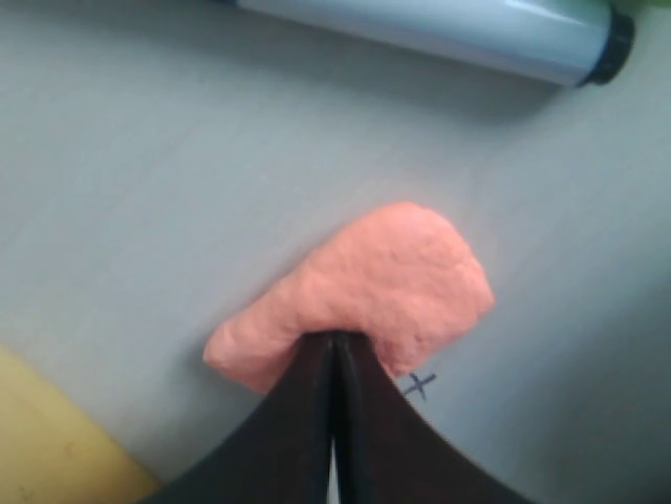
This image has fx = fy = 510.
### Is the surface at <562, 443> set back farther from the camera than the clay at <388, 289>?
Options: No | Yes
Yes

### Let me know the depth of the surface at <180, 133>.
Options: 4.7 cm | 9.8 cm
9.8 cm

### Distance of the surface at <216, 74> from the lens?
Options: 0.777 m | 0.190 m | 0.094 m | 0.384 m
0.094 m

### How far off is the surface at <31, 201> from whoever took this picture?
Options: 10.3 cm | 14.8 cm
10.3 cm

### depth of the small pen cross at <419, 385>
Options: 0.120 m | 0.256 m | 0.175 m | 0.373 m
0.120 m

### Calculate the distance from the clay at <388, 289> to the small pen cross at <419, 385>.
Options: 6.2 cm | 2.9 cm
2.9 cm

